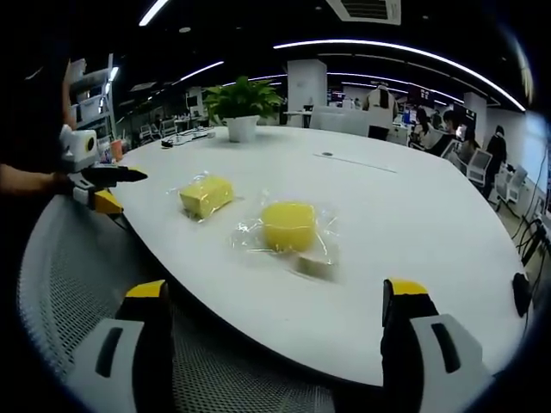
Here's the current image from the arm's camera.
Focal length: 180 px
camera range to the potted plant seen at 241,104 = 72.2 cm.
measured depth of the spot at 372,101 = 201.0 cm.
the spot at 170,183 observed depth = 46.0 cm.
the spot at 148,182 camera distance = 48.0 cm.
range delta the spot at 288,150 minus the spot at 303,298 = 49.4 cm.
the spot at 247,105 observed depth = 72.8 cm.
